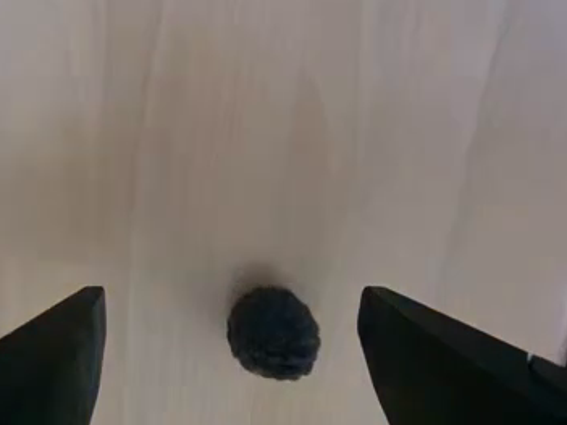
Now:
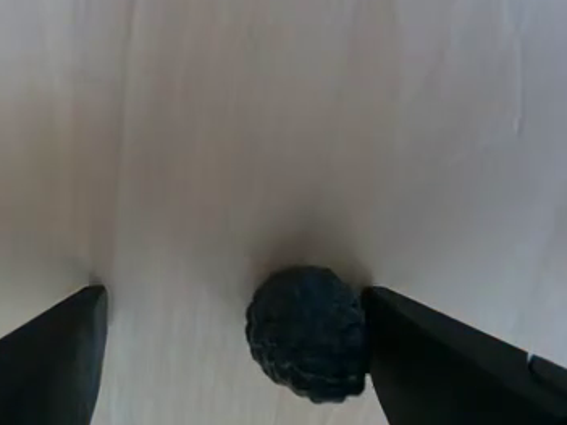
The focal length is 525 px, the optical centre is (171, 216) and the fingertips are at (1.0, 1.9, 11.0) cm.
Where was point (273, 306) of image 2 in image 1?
[246, 314]
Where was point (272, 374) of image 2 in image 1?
[247, 364]
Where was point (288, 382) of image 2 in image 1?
[259, 370]
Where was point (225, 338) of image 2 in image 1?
[212, 343]
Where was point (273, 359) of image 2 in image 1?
[248, 352]
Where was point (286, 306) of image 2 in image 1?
[255, 314]
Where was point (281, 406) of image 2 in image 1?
[256, 394]
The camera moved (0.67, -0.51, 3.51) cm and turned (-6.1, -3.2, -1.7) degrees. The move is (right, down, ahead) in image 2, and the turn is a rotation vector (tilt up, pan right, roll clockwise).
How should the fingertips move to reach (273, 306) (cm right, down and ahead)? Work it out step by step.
In image 1: (246, 314)
Lens distortion: small
With the camera's turn undone = (246, 314) rotated by (6.1, 3.2, 1.7) degrees = (273, 260)
Shift in y = 260 - 306 = -46 px
Pixels from centre = 260 - 216 = 44 px
Depth = (focal length × move down - pixels from centre × move ahead) / shift = (525 × (-0.51) - 44 × 3.51) / (-46) = (-267.75 - 154.44) / (-46) = -422.19 / (-46) = 9.2 cm
Right of the camera = (x - centre x) × depth / focal length = (273 - 171) × 9.2 / 525 = 1.8 cm
Down from the camera = (y - centre y) × depth / focal length = (306 - 216) × 9.2 / 525 = 1.6 cm
Offset = (right, down, depth) - fingertips = (1.8, 1.6, 9.2) - (1.0, 1.9, 11.0) = (0.8, -0.3, -1.8) cm
Is that point where the fingertips would close? yes
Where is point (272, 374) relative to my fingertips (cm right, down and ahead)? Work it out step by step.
In image 1: (247, 364)
Lens distortion: small
With the camera's turn undone = (247, 364) rotated by (6.1, 3.2, 1.7) degrees = (271, 309)
Shift in y = 309 - 374 = -65 px
Pixels from centre = 309 - 216 = 93 px
Depth = (focal length × move down - pixels from centre × move ahead) / shift = (525 × (-0.51) - 93 × 3.51) / (-65) = (-267.75 - 326.43) / (-65) = -594.18 / (-65) = 9.1 cm
Right of the camera = (x - centre x) × depth / focal length = (272 - 171) × 9.1 / 525 = 1.8 cm
Down from the camera = (y - centre y) × depth / focal length = (374 - 216) × 9.1 / 525 = 2.7 cm
Offset = (right, down, depth) - fingertips = (1.8, 2.7, 9.1) - (1.0, 1.9, 11.0) = (0.8, 0.8, -1.9) cm
Is that point where the fingertips would close? yes
